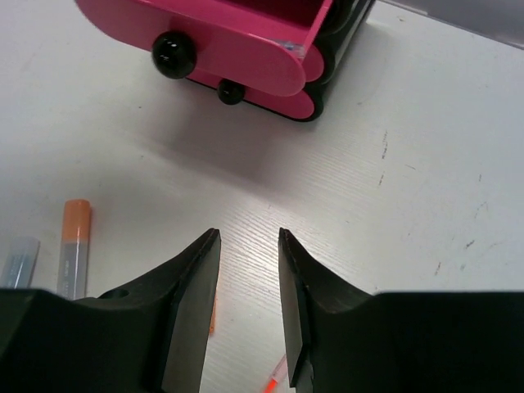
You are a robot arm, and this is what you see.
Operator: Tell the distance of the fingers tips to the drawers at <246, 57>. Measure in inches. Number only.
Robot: 5.0
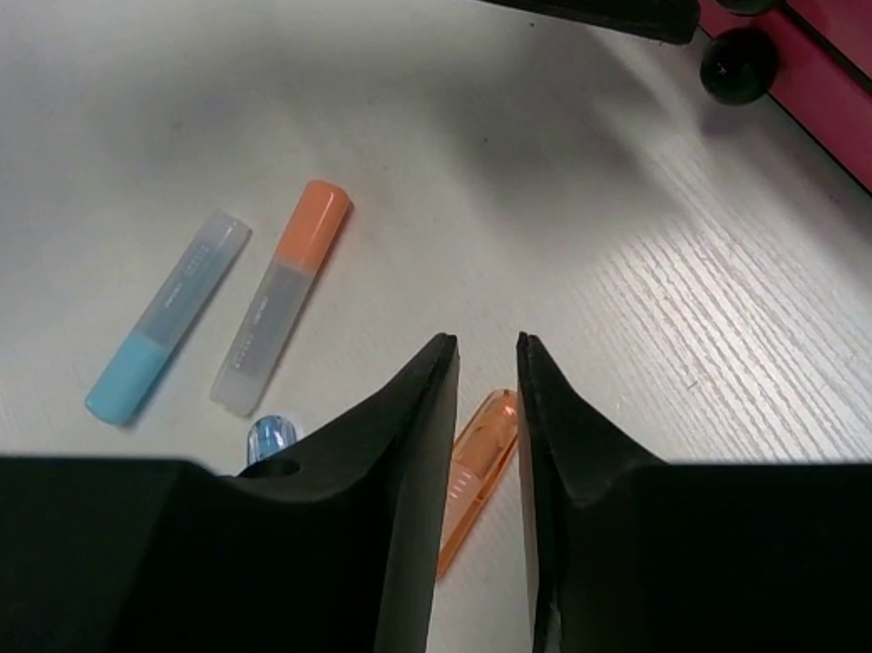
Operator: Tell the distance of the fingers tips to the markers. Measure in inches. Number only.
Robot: 7.8
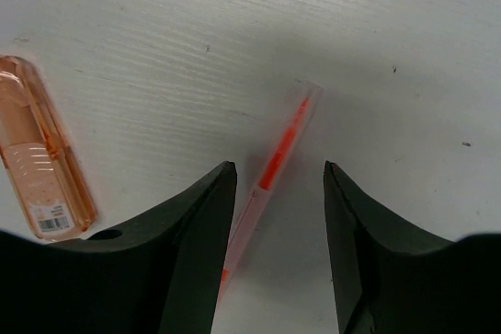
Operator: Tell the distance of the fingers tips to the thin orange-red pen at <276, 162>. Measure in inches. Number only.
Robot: 0.9
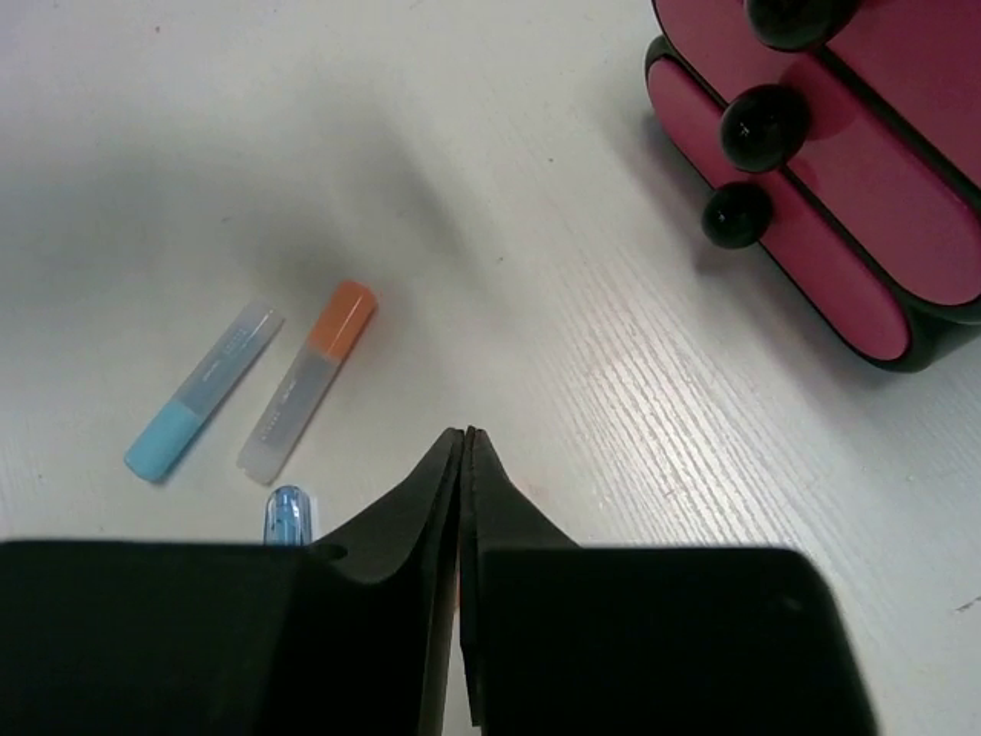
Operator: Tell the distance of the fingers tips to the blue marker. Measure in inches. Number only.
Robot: 7.7
